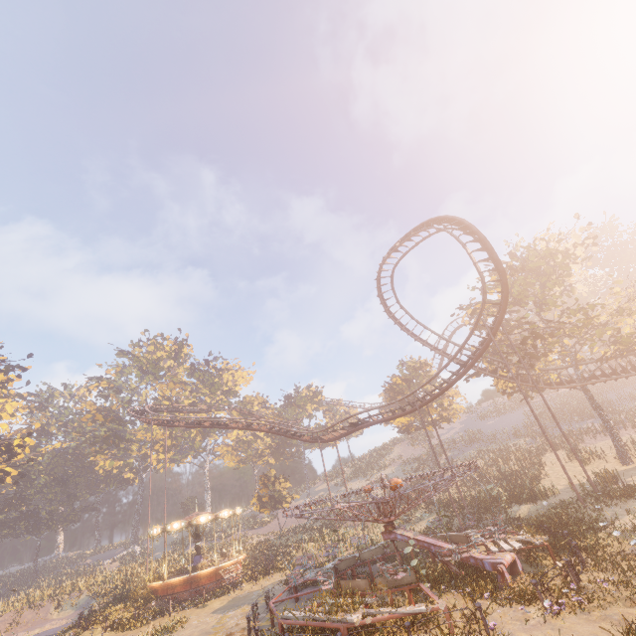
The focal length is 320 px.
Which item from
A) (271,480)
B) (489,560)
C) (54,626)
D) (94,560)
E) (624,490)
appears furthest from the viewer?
(94,560)

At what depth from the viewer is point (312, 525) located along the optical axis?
38.3m

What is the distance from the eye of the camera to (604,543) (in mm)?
12695

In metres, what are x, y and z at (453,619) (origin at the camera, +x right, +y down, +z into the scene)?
(4.20, 9.34, 9.84)

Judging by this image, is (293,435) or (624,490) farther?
(293,435)

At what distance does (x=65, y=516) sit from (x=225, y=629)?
53.7 meters

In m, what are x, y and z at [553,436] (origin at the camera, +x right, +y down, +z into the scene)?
(27.55, 13.92, 37.28)

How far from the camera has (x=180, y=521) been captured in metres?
25.9

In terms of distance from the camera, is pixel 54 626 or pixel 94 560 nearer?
pixel 54 626

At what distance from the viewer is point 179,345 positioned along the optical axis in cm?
7069

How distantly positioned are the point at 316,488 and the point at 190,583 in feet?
148

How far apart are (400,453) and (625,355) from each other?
144 feet

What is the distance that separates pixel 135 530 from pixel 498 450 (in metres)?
63.5

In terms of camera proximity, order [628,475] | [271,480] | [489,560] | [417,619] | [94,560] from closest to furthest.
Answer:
[417,619], [489,560], [628,475], [271,480], [94,560]

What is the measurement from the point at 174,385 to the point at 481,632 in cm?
6580

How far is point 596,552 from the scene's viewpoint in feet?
39.5

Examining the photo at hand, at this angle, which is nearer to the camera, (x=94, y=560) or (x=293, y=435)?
(x=293, y=435)

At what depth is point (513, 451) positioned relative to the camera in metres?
37.7

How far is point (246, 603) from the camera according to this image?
60.0 feet

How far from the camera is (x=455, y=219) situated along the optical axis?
25.0 metres

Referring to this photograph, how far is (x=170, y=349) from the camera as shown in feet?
227

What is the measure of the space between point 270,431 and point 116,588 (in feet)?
64.4

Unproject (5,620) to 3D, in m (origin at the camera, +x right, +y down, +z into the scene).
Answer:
(-28.89, 27.97, 29.39)
